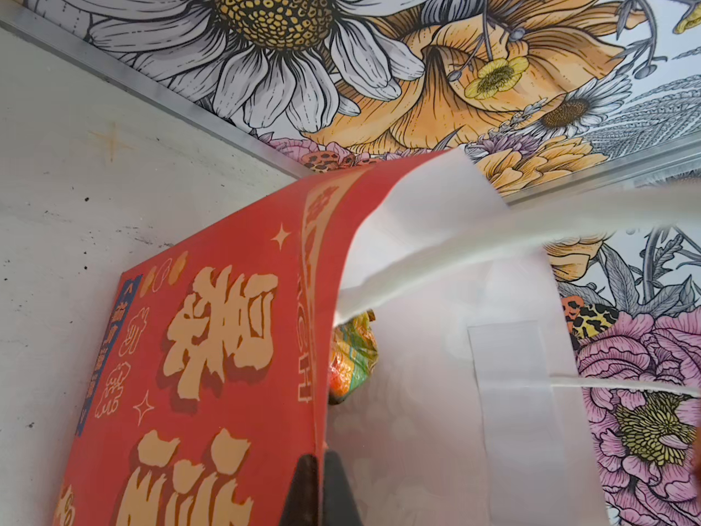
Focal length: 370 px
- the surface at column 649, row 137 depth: 23.3 inches
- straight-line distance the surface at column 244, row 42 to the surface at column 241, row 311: 11.8 inches
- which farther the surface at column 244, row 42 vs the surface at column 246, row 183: The surface at column 246, row 183
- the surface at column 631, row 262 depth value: 25.2 inches
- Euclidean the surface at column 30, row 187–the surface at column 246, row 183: 8.0 inches
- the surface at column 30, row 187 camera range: 9.5 inches
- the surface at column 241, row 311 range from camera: 5.3 inches
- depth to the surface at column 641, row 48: 16.5 inches
